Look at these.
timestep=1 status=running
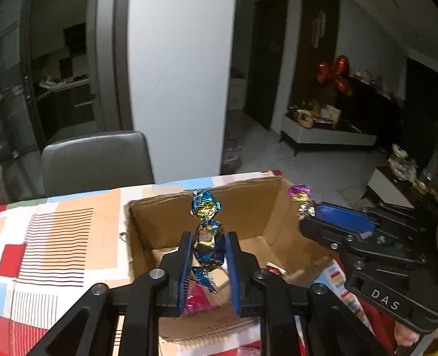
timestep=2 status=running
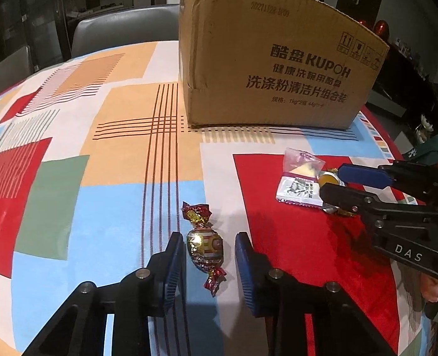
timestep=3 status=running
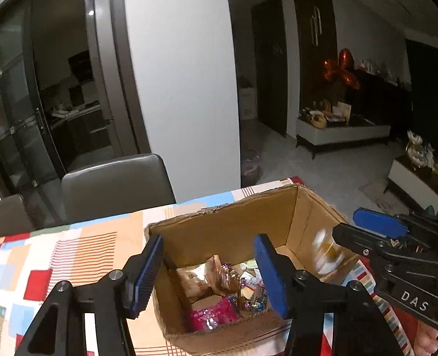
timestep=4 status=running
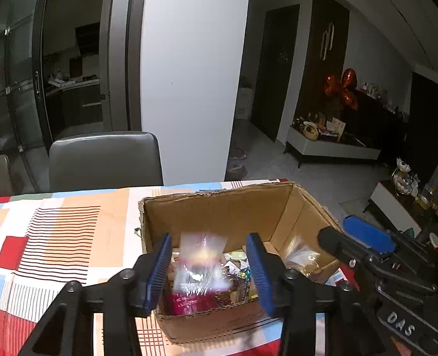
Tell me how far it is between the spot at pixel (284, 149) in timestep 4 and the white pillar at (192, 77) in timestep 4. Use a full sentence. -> The direct distance between the spot at pixel (284, 149) in timestep 4 and the white pillar at (192, 77) in timestep 4 works out to 1.79 m.
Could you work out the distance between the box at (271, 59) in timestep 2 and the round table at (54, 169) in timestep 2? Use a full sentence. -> The segment joining the box at (271, 59) in timestep 2 and the round table at (54, 169) in timestep 2 has a length of 0.24 m.
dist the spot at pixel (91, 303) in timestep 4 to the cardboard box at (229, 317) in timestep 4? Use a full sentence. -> The vector from the spot at pixel (91, 303) in timestep 4 to the cardboard box at (229, 317) in timestep 4 has a length of 0.14 m.
